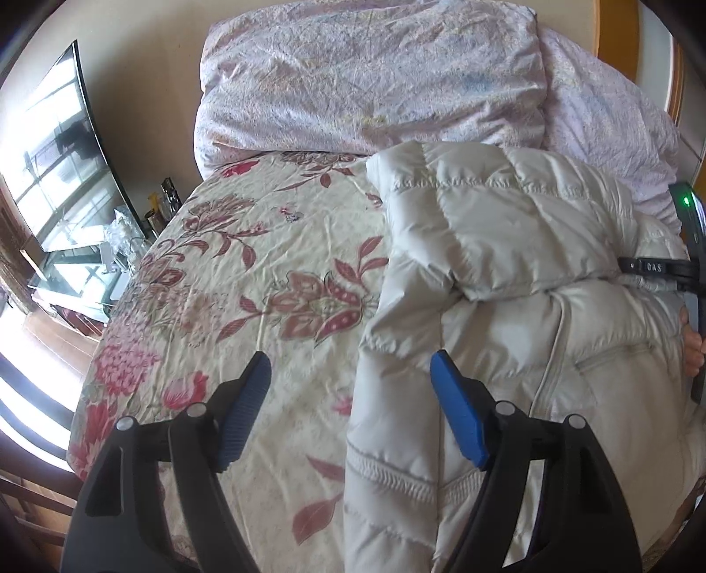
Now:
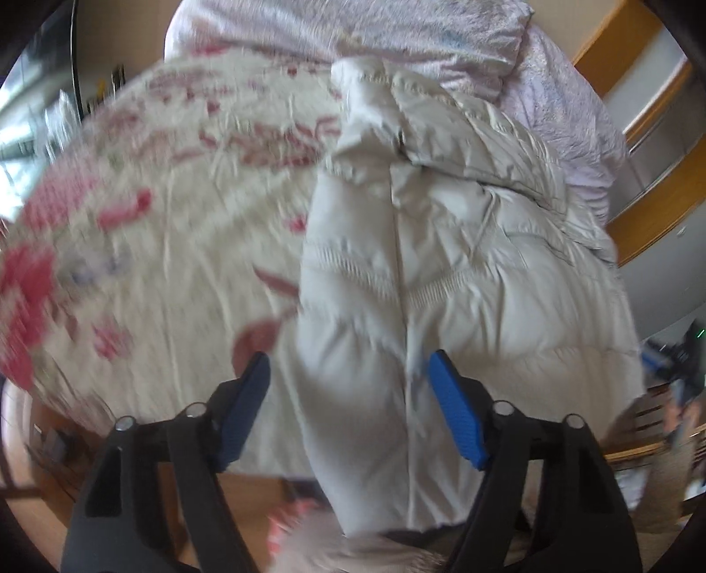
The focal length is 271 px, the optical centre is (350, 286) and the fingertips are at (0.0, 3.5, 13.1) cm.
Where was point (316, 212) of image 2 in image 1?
[355, 414]
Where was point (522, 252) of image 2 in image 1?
[592, 384]
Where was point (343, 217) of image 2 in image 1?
[381, 422]
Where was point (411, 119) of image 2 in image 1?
[464, 243]
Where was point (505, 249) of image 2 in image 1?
[572, 389]
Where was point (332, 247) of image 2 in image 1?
[370, 458]
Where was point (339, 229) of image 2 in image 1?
[376, 440]
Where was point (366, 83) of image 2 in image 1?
[405, 193]
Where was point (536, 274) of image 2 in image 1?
[606, 411]
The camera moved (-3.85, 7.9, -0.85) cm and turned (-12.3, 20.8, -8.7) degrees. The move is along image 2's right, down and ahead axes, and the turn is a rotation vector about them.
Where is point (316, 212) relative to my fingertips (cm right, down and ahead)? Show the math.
Same point in image 1: (355, 414)
Lens distortion: too large to triangulate
Depth ≈ 15.7 cm
Right of the camera ≈ -2.1 cm
Down from the camera ≈ -4.5 cm
From the fingertips = (right, down, depth) - fingertips = (-2.1, -4.5, 15.7) - (0.0, 3.5, 13.1) = (-2.1, -8.0, 2.6) cm
Would the fingertips close on that exact spot? no
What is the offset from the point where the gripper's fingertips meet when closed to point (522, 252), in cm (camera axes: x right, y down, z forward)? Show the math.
Same point in image 1: (592, 384)
Lens distortion: too large to triangulate
Depth ≈ 17.9 cm
Right of the camera ≈ 13.4 cm
Down from the camera ≈ -2.7 cm
From the fingertips = (right, down, depth) - fingertips = (13.4, -2.7, 17.9) - (0.0, 3.5, 13.1) = (13.4, -6.2, 4.8) cm
Would the fingertips close on that exact spot? no
